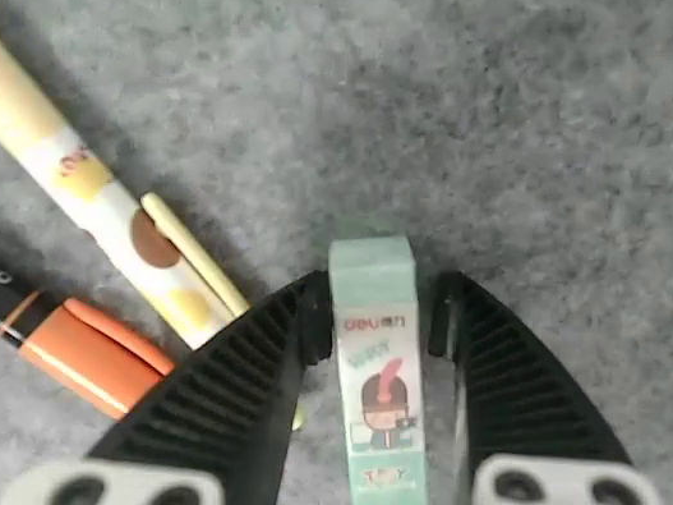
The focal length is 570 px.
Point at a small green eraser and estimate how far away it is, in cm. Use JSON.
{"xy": [370, 269], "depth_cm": 10.3}
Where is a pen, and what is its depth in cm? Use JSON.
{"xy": [69, 339], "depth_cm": 11.7}
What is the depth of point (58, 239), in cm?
11.9
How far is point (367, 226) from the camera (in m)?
0.119
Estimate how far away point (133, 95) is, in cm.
11.0
